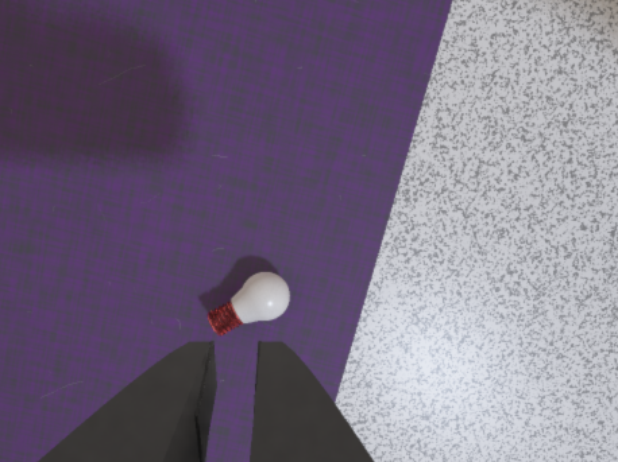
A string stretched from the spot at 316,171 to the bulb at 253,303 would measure 88 mm.
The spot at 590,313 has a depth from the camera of 292 mm.
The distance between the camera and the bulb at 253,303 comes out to 248 mm.
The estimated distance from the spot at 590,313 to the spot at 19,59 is 381 mm.
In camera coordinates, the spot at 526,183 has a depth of 281 mm.
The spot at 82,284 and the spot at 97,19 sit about 155 mm from each other.
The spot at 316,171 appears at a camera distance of 271 mm.
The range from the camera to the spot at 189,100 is 262 mm.
